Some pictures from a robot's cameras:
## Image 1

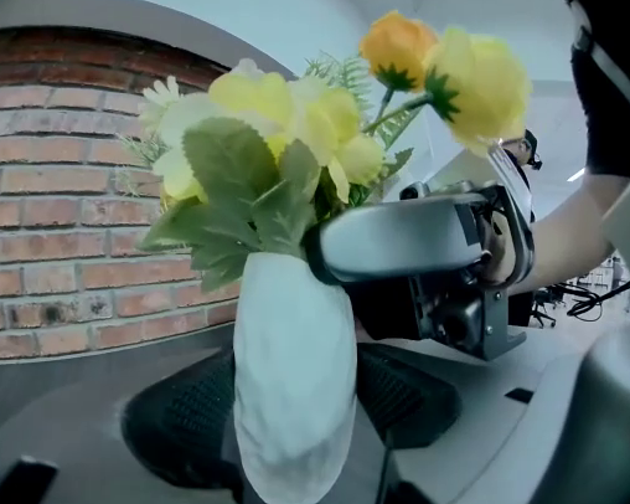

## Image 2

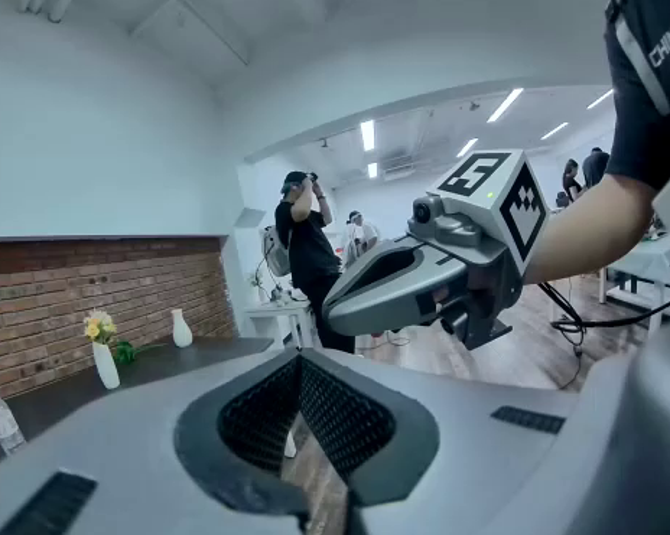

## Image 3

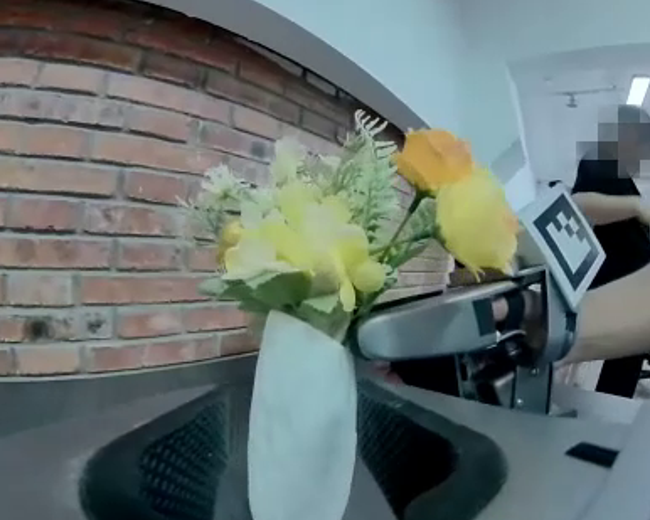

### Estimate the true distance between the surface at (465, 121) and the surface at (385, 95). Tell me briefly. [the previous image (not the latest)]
Looks like 3386 millimeters.

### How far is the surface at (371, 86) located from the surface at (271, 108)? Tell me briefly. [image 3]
~270 millimeters

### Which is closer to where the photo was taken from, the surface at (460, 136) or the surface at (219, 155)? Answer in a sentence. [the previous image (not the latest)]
That would be the surface at (219, 155).

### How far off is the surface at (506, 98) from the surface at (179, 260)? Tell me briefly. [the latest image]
Straight line: 1596 millimeters.

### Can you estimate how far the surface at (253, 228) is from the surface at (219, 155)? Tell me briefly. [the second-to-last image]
About 825 millimeters apart.

